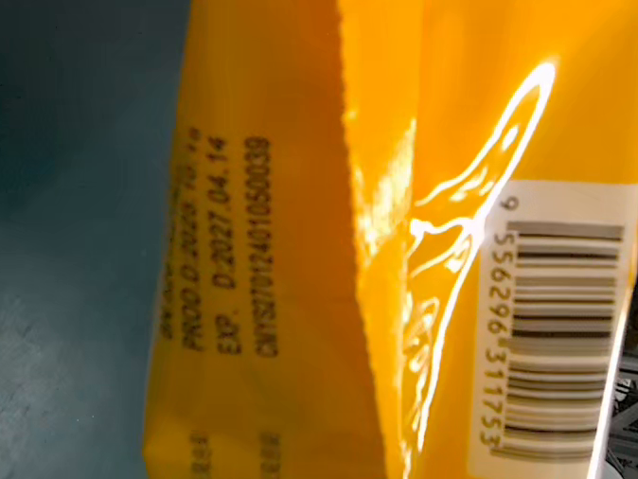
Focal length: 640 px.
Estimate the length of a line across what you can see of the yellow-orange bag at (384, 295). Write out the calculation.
Actual size ≈ 6.3 cm
Endpoints: (163, 276), (622, 316)
Apparent size = √((622 - 163)² + (316 - 276)²) = 461 px
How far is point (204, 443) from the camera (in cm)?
9.0
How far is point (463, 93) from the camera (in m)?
0.080
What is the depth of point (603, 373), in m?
0.090
